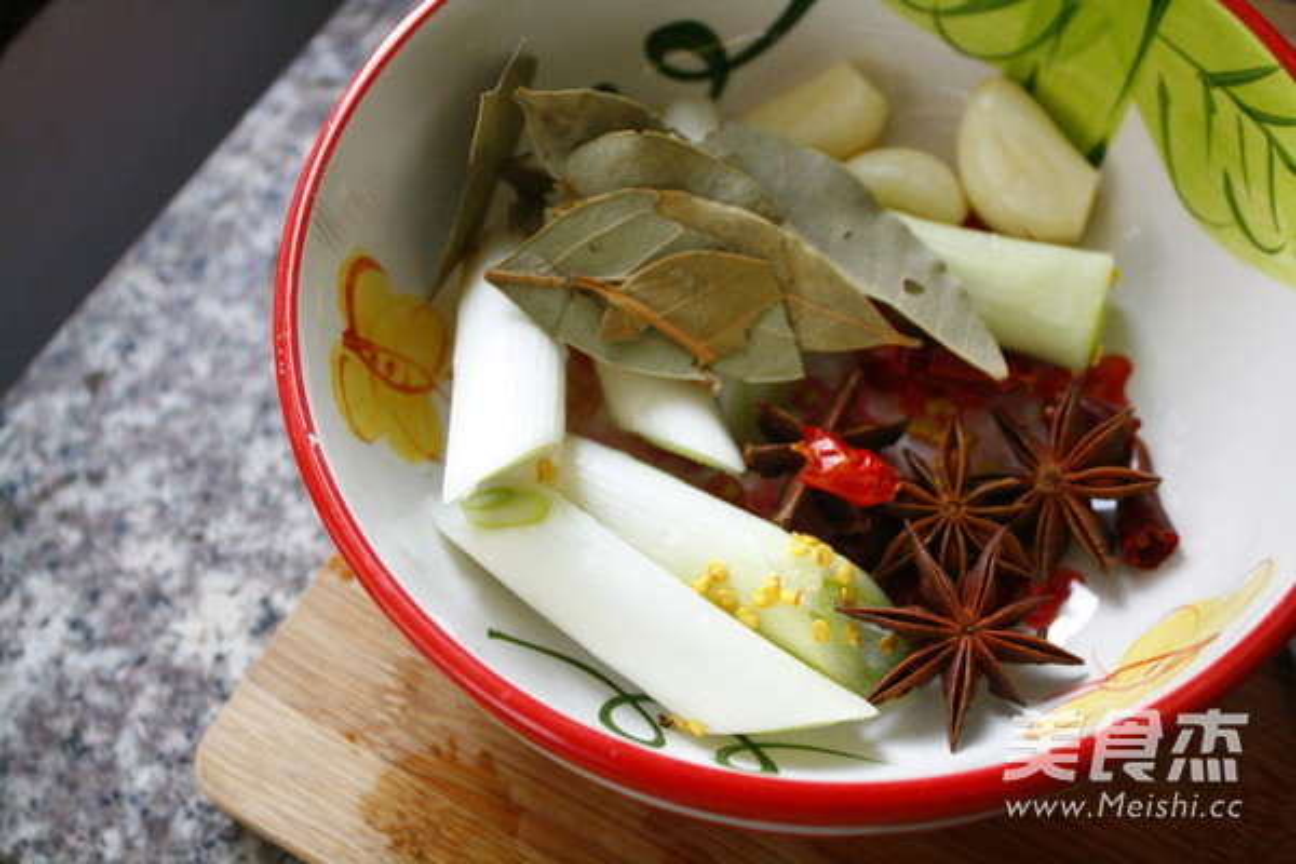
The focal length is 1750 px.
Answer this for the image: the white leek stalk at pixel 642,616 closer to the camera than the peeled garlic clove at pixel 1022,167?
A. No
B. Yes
B.
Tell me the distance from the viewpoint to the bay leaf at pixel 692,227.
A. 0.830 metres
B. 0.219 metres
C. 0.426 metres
B.
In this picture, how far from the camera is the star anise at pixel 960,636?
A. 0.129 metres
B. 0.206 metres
B.
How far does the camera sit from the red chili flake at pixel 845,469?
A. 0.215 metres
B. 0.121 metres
A.
